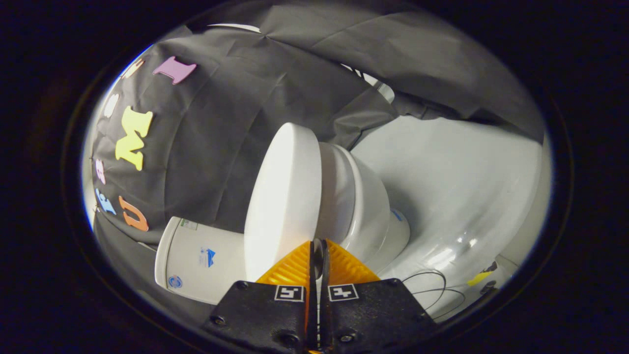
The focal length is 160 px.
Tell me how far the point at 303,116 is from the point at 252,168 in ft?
1.437

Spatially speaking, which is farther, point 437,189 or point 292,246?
point 437,189

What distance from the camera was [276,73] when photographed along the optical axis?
23.21 inches

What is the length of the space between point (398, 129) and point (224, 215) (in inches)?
46.25

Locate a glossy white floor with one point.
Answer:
(457, 186)

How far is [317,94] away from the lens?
2.327ft

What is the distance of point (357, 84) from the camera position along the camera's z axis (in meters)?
0.671

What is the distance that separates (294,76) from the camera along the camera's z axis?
62.3 centimetres

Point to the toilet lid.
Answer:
[282,197]

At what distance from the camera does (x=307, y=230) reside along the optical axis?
14.0cm

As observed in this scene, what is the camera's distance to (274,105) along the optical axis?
2.345ft

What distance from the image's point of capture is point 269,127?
2.557 feet

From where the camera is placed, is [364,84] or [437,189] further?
[364,84]

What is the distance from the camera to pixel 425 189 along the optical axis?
450 millimetres

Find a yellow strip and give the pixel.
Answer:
[479, 278]

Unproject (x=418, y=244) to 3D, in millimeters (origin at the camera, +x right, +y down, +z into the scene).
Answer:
(310, 233, 377)

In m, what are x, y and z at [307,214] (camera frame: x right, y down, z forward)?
(-0.011, 0.038, 0.144)

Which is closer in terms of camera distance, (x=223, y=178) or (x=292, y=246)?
(x=292, y=246)

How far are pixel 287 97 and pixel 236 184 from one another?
623 mm

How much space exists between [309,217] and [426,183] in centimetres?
48.9
